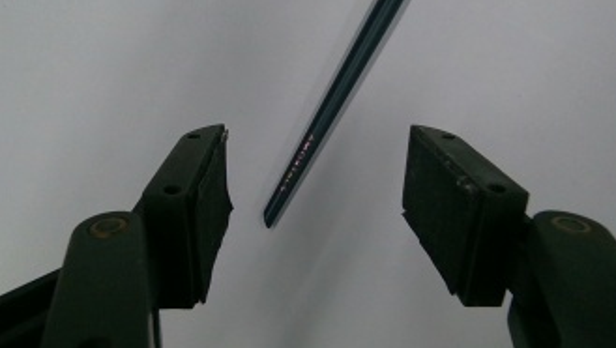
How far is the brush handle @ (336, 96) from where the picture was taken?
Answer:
around 14.7 centimetres
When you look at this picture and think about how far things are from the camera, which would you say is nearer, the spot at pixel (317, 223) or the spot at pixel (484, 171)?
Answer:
the spot at pixel (484, 171)
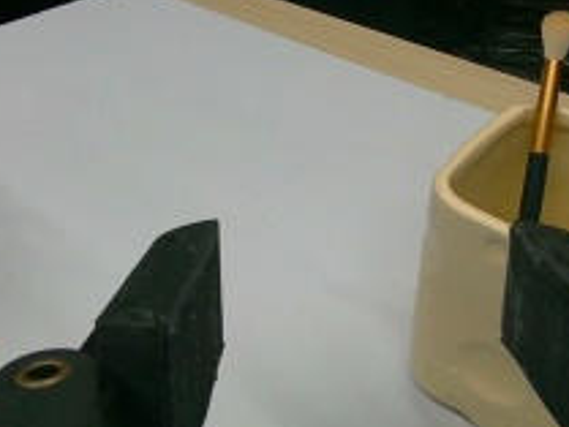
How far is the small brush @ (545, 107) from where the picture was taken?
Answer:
around 21.9 centimetres
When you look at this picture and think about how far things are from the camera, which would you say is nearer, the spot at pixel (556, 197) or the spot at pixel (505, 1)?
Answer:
the spot at pixel (556, 197)
